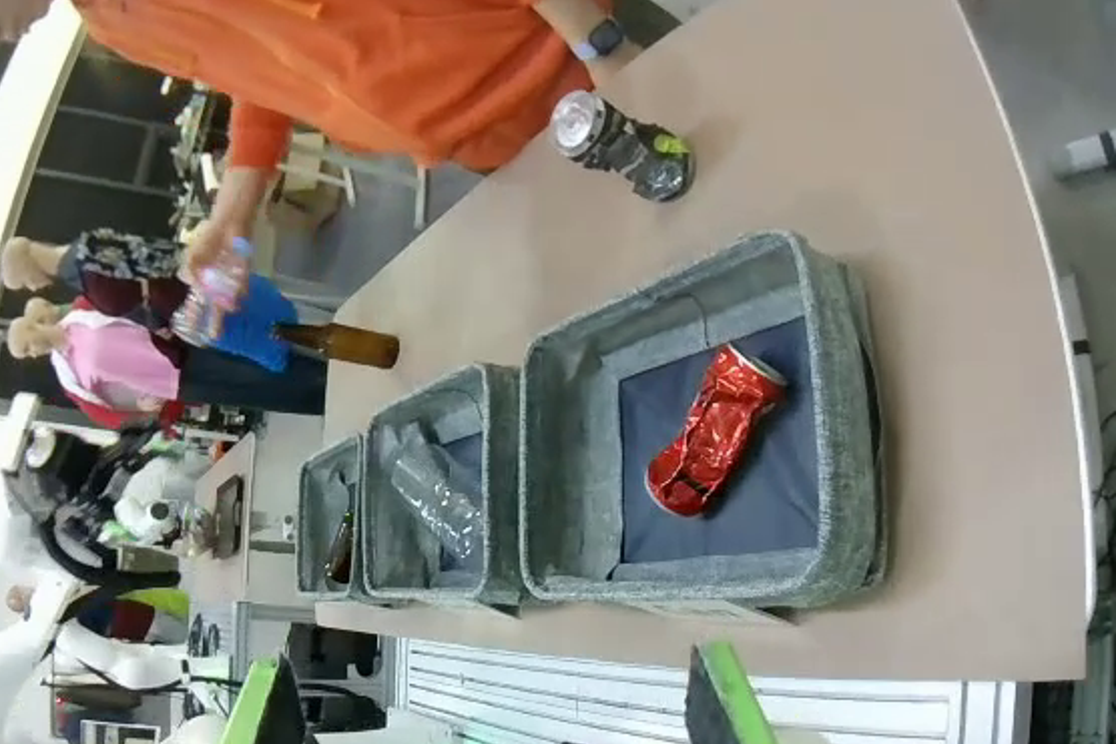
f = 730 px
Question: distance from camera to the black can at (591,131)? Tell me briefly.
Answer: The distance between the lens and the black can at (591,131) is 51.7 centimeters.

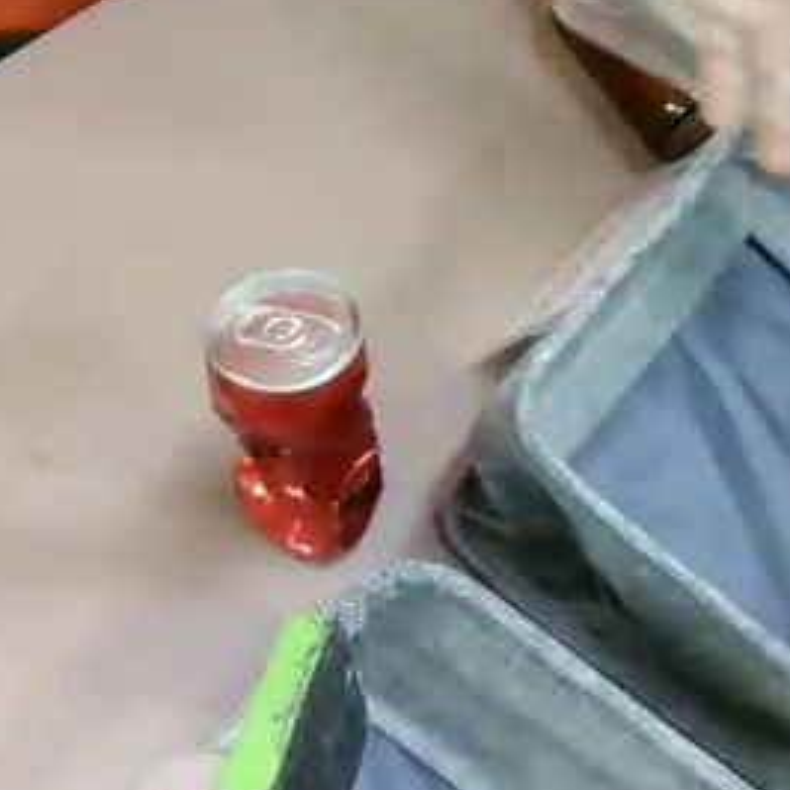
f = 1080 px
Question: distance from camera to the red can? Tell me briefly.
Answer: The distance between the lens and the red can is 33.3 centimeters.

